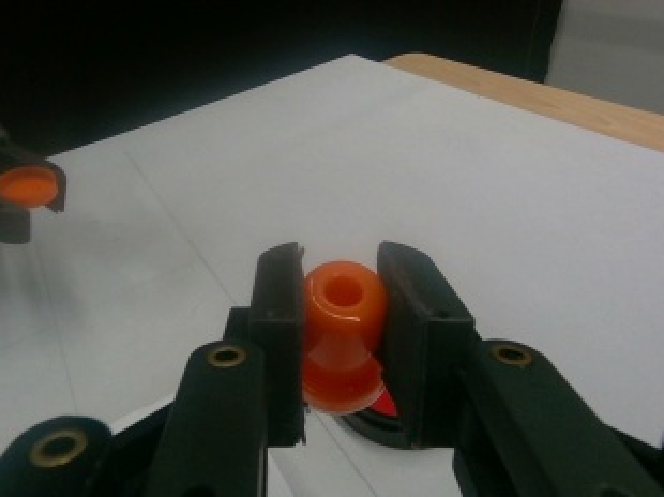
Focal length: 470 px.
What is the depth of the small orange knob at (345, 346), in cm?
9.7
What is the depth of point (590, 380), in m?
0.195
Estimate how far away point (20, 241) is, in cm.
22.4
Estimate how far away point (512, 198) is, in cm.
30.0
